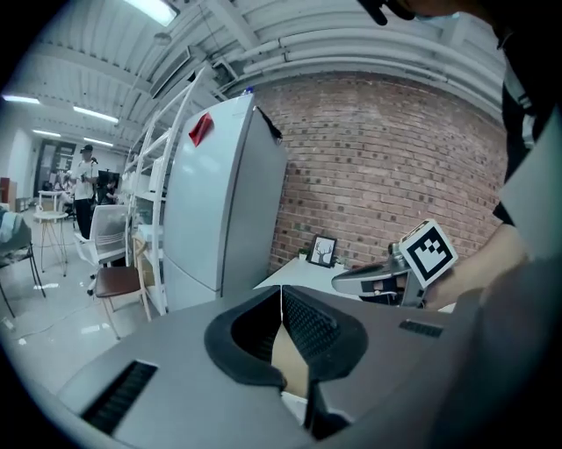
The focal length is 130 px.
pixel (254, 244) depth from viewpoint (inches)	28.8
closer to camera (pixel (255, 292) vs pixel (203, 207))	pixel (255, 292)
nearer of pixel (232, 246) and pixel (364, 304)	pixel (364, 304)
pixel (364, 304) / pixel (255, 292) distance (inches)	3.0
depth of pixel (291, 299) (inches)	3.6
